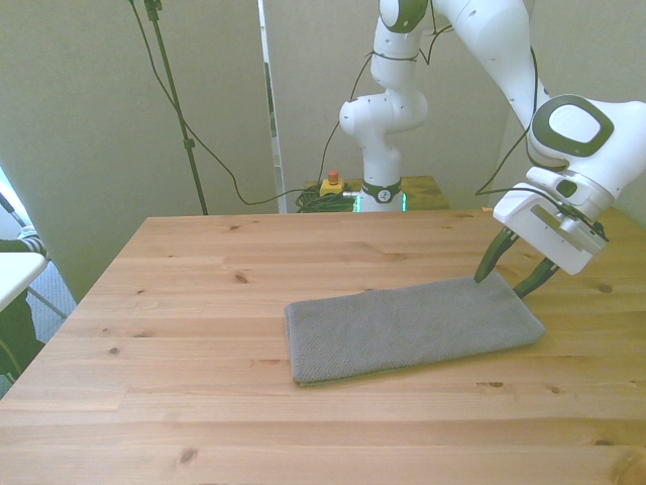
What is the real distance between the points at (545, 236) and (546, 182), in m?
0.10
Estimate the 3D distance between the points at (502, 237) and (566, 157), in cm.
15.6
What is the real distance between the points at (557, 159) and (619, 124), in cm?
9.3
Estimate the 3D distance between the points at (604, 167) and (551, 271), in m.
0.18
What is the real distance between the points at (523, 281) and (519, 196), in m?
0.17
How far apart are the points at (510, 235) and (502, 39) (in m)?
0.33
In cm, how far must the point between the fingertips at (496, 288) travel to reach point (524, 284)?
5.1
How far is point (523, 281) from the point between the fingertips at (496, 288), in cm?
5.3
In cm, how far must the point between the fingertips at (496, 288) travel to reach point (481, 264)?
5.5
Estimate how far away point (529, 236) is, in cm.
61.9
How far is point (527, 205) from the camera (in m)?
0.59
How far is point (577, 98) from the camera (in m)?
0.59
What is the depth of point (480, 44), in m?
0.67
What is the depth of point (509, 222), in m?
0.60
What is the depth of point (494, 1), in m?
0.64
